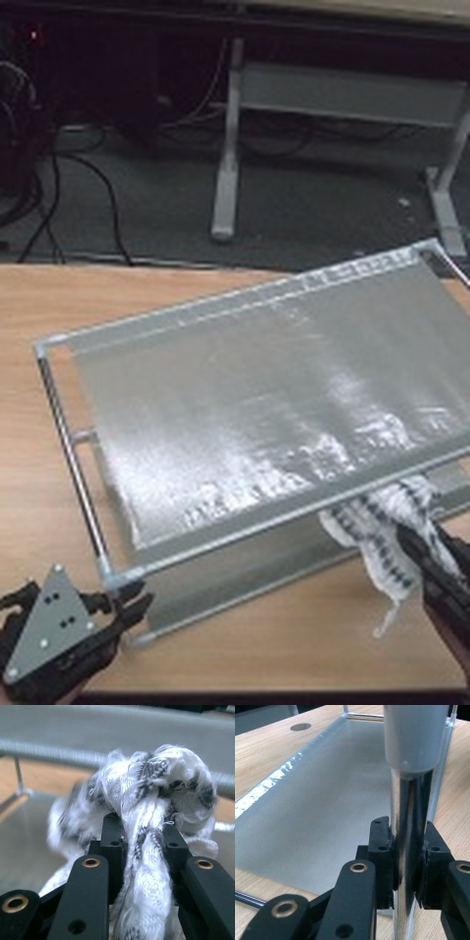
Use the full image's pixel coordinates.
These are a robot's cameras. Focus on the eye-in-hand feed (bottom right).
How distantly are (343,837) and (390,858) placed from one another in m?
0.18

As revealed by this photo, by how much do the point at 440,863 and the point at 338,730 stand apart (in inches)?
19.04

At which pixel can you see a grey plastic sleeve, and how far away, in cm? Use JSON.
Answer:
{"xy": [414, 734], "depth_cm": 5.0}

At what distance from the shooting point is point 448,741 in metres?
0.40

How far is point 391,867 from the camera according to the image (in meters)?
0.08

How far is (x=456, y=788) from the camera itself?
29.2 centimetres

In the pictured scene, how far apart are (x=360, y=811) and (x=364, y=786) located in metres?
0.06

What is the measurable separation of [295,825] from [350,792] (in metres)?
0.09

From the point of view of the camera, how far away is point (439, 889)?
3.06 inches

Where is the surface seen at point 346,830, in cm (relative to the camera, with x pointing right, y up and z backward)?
(-0.7, -1.0, -26.0)

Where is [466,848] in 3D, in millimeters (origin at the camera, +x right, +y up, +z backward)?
(124, -28, -217)

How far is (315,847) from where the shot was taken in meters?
0.25

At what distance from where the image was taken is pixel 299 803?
31.1 cm

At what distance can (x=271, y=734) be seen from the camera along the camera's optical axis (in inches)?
20.08

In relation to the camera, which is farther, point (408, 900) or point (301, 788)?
point (301, 788)

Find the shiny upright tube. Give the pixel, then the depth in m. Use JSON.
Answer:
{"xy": [409, 842], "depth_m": 0.071}

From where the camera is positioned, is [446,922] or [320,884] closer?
[446,922]

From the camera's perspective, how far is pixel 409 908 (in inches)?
3.40

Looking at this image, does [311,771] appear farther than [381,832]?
Yes
